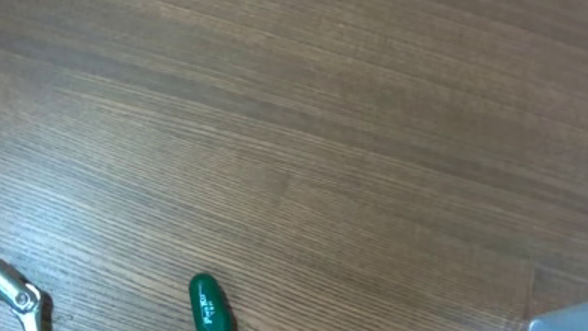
### Say whether point 388,301 sits closer to the lens than point 448,33 does.
yes

### i need the depth for point 367,88
Reply in plain English.
Looking through the camera, point 367,88 is about 34.8 centimeters away.

### camera to point 471,62 longer than camera to point 545,256?
yes

### in the picture how much farther away point 563,2 is than point 448,152
Reply in plain English.
The depth of point 563,2 minus the depth of point 448,152 comes out to 7.8 centimeters.

### Quick check: how far is point 471,62 from point 388,301? Reply in plain English.
The direct distance between point 471,62 and point 388,301 works out to 19.1 centimeters.

